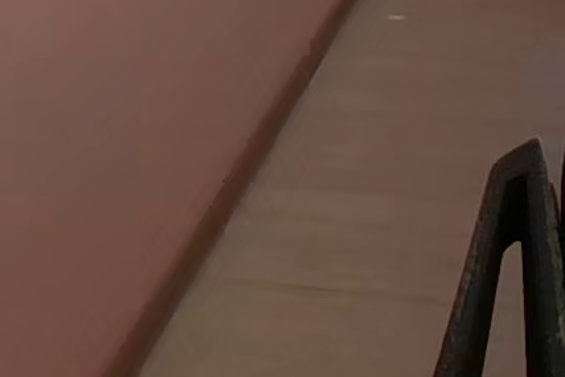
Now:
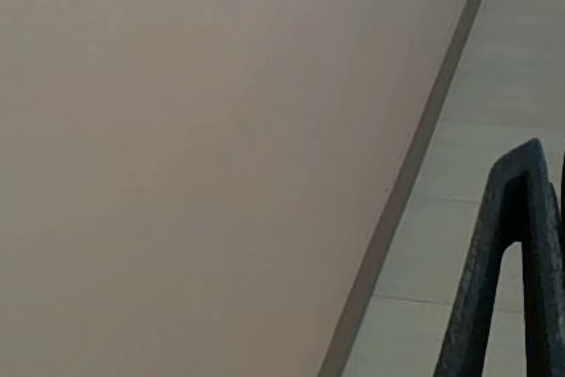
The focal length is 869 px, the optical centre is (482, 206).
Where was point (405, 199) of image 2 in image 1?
[194, 280]
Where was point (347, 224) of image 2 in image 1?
[75, 330]
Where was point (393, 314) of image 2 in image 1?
out of view
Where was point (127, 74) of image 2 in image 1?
out of view
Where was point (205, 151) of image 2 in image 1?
out of view
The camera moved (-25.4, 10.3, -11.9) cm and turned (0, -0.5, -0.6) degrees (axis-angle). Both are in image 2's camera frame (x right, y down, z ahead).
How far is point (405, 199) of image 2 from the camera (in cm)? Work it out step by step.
Same point in image 1: (194, 280)
Lens distortion: small
With the camera's turn undone = (194, 280) rotated by (0, 0.5, 0.6) degrees = (202, 277)
Parallax in x = 202 - 405 = -203 px
Pixels from centre = 202 - 482 = -280 px
Depth = (focal length × move right - pixels from centre × move ahead) / parallax = (869 × (-25.4) - (-280) × (-11.9)) / (-203) = (-22072.6 - 3332) / (-203) = -25404.6 / (-203) = 125.1 cm
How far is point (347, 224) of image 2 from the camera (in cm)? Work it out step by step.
Same point in image 1: (75, 330)
Lens distortion: small
With the camera's turn undone = (75, 330) rotated by (0, 0.5, 0.6) degrees = (83, 325)
Parallax in x = 83 - 347 = -264 px
Pixels from centre = 83 - 482 = -399 px
Depth = (focal length × move right - pixels from centre × move ahead) / parallax = (869 × (-25.4) - (-399) × (-11.9)) / (-264) = (-22072.6 - 4748.1) / (-264) = -26820.7 / (-264) = 101.6 cm
